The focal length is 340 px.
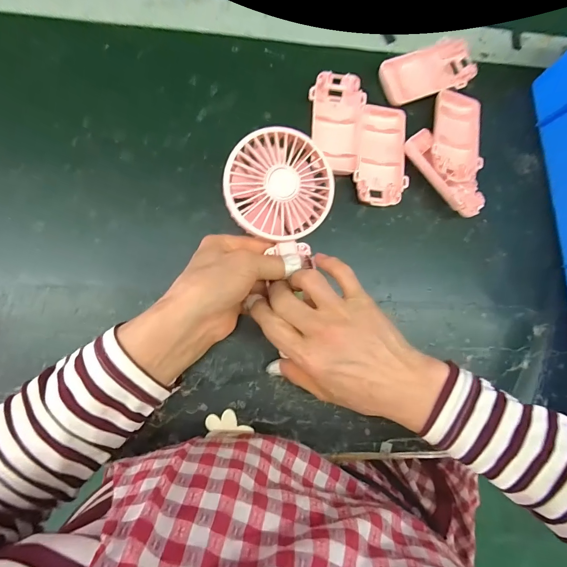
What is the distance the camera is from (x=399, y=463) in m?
0.370

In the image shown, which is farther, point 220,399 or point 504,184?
point 504,184

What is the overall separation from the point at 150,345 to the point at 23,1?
34.3cm

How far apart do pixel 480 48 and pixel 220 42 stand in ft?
0.888

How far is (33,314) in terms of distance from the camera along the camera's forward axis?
293mm

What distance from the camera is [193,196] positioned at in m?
0.318

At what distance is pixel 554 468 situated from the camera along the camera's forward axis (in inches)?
8.19

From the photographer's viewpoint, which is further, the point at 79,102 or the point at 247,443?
the point at 79,102

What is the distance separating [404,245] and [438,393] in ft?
0.513

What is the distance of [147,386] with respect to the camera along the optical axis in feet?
0.776

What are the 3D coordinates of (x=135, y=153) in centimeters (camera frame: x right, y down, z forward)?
(-13.4, -11.7, 31.2)

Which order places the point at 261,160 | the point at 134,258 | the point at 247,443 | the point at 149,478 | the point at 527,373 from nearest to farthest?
1. the point at 149,478
2. the point at 247,443
3. the point at 261,160
4. the point at 134,258
5. the point at 527,373

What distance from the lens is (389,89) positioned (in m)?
0.343

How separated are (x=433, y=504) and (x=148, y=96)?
19.20 inches

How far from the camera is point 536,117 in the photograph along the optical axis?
13.99 inches

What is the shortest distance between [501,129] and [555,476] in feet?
1.060

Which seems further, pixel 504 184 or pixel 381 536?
pixel 504 184

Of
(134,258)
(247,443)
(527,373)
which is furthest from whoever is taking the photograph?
(527,373)

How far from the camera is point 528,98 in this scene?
360mm

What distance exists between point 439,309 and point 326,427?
15.6cm

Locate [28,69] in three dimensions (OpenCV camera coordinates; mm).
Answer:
(-226, -189, 305)

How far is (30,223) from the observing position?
0.298 metres

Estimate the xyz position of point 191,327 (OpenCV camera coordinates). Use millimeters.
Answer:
(-63, 30, 234)
